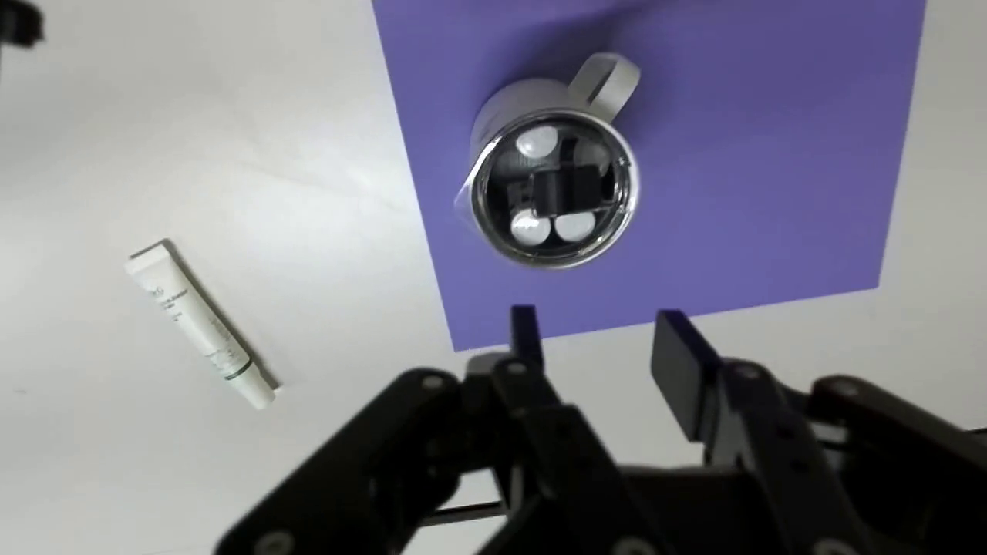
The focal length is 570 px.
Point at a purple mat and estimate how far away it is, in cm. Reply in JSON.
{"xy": [740, 201], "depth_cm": 39.3}
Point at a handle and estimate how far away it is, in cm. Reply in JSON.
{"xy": [617, 89], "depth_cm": 27.9}
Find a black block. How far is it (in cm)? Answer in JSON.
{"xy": [567, 191], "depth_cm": 28.4}
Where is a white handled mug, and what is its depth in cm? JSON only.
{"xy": [550, 161], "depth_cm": 29.4}
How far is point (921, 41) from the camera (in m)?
0.349
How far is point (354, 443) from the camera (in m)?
0.099
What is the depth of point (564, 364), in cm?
45.9
